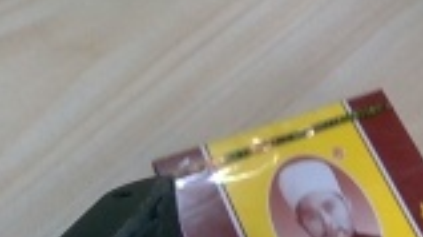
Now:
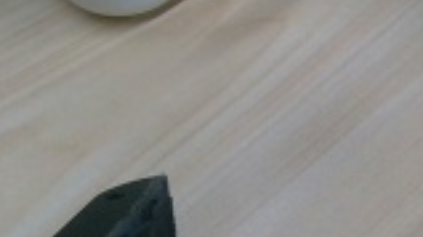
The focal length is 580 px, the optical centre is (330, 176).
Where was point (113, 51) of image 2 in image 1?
out of view
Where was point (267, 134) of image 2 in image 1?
[287, 40]
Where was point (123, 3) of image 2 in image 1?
out of view
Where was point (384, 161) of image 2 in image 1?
[403, 68]
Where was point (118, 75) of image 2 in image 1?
out of view
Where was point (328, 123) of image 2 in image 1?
[346, 32]
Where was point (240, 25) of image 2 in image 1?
out of view
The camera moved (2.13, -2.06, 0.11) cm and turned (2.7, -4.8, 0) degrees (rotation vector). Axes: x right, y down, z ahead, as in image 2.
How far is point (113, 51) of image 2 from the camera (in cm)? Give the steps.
In image 1: out of view, so can't triangulate
Estimated depth ~ 19.0 cm
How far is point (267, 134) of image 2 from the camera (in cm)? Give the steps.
In image 1: (287, 40)
Lens distortion: small
Without the rotation = (287, 40) rotated by (-2.7, 4.8, 0) degrees = (336, 69)
Disparity in x = 336 - 267 = 69 px
Pixels from centre = 336 - 330 = 6 px
Depth = (focal length * move right - pixels from centre * move ahead) / disparity = (580 * 2.13 - 6 * 0.11) / 69 = (1235.4 - 0.66) / 69 = 1234.74 / 69 = 17.9 cm
